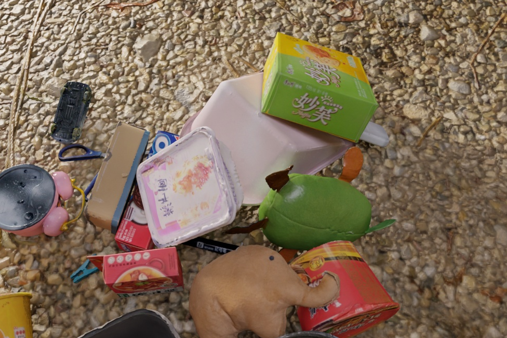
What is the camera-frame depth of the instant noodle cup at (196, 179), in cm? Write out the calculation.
Edges: (142, 205), (235, 169)
True size parallel to the image plane ~ 14.4 cm
Size in pixels = sqrt((235 - 142)**2 + (205 - 169)**2) = 100 px
Focal length ~ 480 px
Distance from the camera = focal length * true size / size in pixels = 480 * 14.4 / 100 = 69.1 cm
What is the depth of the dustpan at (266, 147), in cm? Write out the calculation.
Edges: (222, 81), (314, 174)
True size parallel to the image plane ~ 22.2 cm
Size in pixels = sqrt((314 - 222)**2 + (174 - 81)**2) = 131 px
Distance from the camera = focal length * true size / size in pixels = 480 * 22.2 / 131 = 81.3 cm
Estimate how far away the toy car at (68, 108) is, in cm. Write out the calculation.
Edges: (79, 82), (62, 143)
True size parallel to the image plane ~ 11.6 cm
Size in pixels = sqrt((79 - 62)**2 + (143 - 82)**2) = 63 px
Distance from the camera = focal length * true size / size in pixels = 480 * 11.6 / 63 = 88.4 cm
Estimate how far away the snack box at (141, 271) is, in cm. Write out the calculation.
Edges: (89, 260), (177, 251)
True size parallel to the image plane ~ 13.0 cm
Size in pixels = sqrt((177 - 89)**2 + (260 - 251)**2) = 88 px
Distance from the camera = focal length * true size / size in pixels = 480 * 13.0 / 88 = 70.9 cm
